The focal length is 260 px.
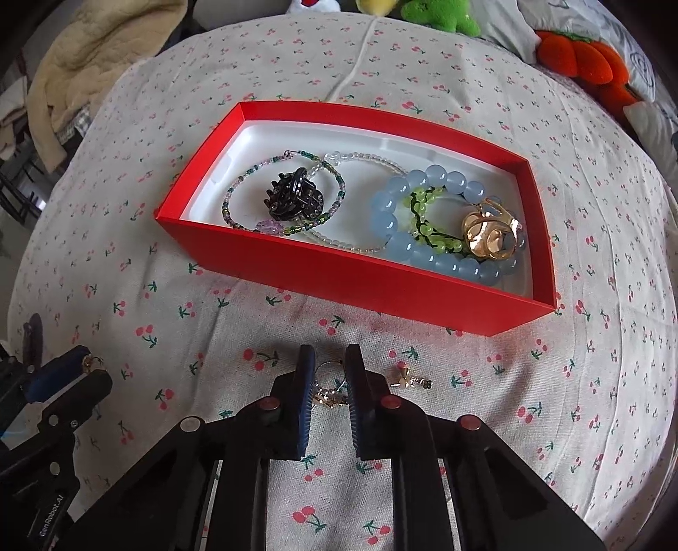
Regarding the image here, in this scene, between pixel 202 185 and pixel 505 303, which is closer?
pixel 505 303

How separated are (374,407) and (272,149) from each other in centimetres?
14.0

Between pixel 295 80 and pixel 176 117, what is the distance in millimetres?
145

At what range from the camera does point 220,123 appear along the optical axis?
11.9cm

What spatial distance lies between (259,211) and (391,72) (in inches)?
9.97

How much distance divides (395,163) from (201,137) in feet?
0.60

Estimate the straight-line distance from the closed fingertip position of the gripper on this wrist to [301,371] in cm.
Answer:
3.4

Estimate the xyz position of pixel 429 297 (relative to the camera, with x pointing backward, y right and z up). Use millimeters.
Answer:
(-100, 39, -4)

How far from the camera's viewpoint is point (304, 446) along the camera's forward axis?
0.07 m

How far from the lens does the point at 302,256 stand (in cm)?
9.6

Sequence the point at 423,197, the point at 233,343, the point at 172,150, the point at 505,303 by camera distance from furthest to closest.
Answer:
the point at 172,150, the point at 233,343, the point at 423,197, the point at 505,303

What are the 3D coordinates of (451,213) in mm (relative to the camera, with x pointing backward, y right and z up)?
(-116, 59, 36)

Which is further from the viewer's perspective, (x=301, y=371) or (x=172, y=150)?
(x=172, y=150)

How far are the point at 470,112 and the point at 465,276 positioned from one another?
210mm

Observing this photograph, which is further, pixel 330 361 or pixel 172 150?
pixel 172 150

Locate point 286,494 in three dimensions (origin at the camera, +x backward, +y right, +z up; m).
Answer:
(-0.100, -0.023, -0.105)

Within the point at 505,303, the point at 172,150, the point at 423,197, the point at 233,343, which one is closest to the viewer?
the point at 505,303

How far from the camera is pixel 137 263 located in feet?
0.49

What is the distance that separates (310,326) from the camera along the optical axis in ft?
0.44

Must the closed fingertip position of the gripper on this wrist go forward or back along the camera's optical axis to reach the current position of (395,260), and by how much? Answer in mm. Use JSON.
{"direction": "back", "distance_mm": 24}

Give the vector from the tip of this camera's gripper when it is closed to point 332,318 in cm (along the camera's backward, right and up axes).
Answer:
(-0.5, -0.1, 2.0)

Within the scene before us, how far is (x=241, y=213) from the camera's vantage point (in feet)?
0.39

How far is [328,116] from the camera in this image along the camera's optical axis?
0.418ft

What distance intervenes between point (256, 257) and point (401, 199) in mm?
69

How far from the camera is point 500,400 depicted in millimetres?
112

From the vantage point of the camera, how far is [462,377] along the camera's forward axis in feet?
0.39

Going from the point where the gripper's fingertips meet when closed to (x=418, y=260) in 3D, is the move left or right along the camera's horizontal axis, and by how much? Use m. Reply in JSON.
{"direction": "right", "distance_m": 0.035}
